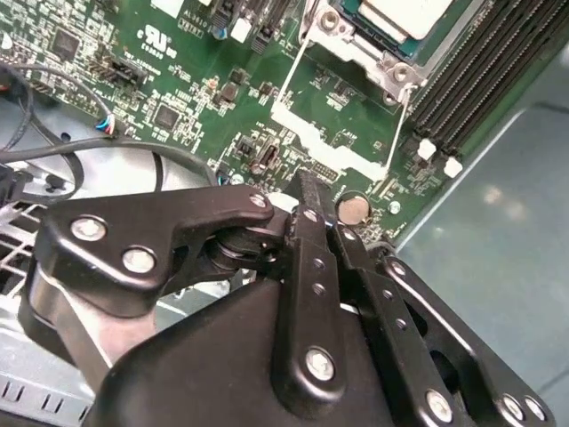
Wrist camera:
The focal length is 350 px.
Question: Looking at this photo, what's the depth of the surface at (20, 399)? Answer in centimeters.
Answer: 17.5 cm.

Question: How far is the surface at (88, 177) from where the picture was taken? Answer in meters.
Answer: 0.227 m.

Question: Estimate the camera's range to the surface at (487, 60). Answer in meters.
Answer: 0.188 m.

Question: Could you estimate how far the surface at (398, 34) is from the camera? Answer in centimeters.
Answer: 17.7 cm.

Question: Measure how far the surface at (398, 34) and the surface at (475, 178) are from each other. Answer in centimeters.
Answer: 9.3 cm.

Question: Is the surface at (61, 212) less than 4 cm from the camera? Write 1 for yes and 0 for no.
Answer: 0

